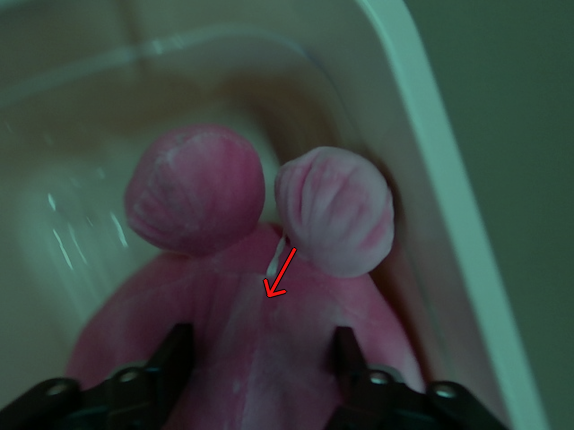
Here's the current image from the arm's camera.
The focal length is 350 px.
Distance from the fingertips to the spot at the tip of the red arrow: 26mm.
